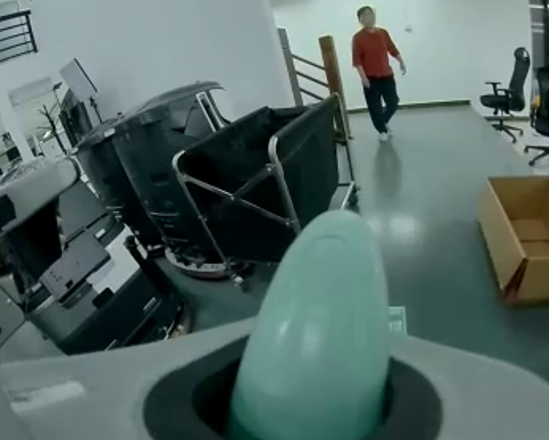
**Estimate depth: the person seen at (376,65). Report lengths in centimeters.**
210.3 centimeters

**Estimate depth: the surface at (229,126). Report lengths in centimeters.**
117.4 centimeters

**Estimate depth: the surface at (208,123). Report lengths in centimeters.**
118.5 centimeters

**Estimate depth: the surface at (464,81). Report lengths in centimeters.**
258.7 centimeters

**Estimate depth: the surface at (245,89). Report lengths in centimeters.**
146.8 centimeters

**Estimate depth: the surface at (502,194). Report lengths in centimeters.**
95.0 centimeters

